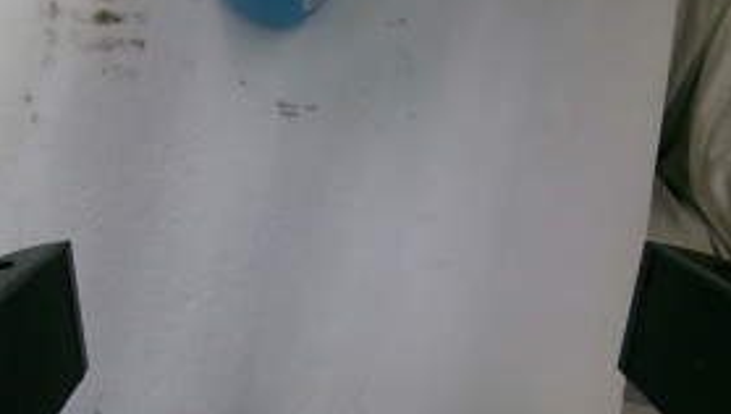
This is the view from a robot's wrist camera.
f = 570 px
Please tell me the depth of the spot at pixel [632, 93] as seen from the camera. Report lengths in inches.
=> 10.4 inches
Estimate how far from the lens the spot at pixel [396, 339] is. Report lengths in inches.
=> 9.3 inches
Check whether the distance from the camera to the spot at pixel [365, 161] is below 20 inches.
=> yes
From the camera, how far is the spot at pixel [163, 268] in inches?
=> 8.7 inches
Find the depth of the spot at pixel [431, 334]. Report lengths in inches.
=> 9.5 inches
